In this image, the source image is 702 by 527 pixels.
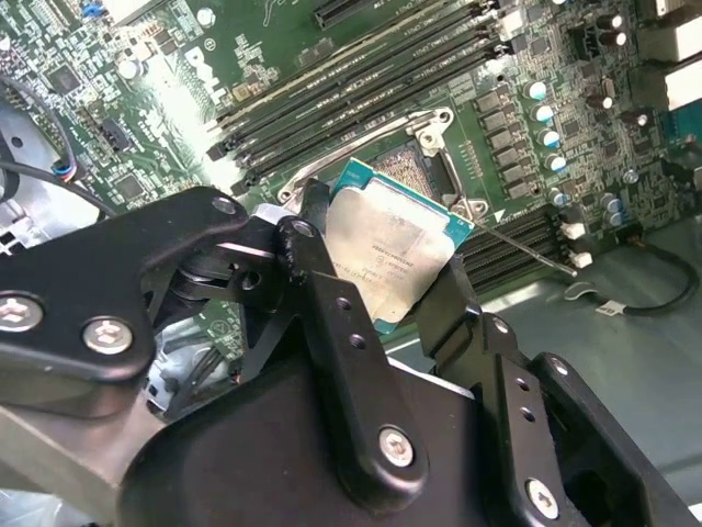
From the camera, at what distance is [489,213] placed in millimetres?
251

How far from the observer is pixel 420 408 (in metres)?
0.082

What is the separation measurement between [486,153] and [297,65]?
109 mm

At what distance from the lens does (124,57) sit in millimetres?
210

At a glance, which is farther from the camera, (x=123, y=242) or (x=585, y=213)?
(x=585, y=213)

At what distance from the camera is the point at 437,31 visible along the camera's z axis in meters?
0.205

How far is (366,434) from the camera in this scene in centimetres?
6.1

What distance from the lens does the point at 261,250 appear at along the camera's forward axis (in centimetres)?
10.7

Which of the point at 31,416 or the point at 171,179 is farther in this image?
the point at 171,179

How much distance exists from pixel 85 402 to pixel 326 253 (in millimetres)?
61

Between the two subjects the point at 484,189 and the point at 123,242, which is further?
the point at 484,189

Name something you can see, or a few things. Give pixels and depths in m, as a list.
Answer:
- cpu [393,249]: 0.138 m
- socket [411,165]: 0.234 m

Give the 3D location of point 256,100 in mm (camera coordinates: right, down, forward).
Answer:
(-47, -81, 219)

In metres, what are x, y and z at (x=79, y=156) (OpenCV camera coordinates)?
(-0.146, -0.057, 0.232)

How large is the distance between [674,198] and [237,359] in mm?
289

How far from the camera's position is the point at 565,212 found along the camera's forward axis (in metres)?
0.234

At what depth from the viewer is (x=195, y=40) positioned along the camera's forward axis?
0.207 m

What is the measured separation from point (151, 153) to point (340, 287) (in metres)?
0.186
